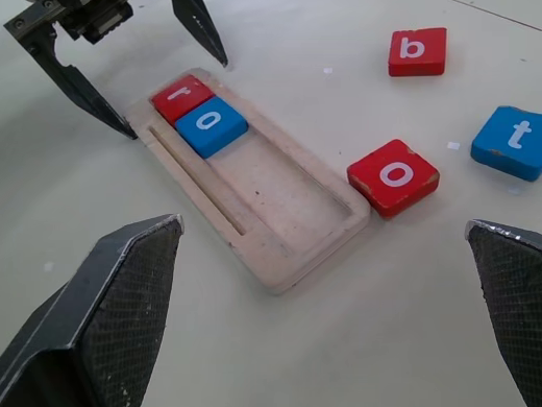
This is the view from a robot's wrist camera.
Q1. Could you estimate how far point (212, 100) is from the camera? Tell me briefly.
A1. Depth: 25.0 cm.

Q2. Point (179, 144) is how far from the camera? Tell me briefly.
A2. It's roughly 24.0 cm from the lens.

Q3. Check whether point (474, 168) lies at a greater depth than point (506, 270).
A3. yes

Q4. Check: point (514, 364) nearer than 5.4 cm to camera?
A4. no

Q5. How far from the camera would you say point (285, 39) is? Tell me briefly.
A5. That's 28.5 cm.

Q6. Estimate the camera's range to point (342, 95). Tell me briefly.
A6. The camera is 23.8 cm from point (342, 95).

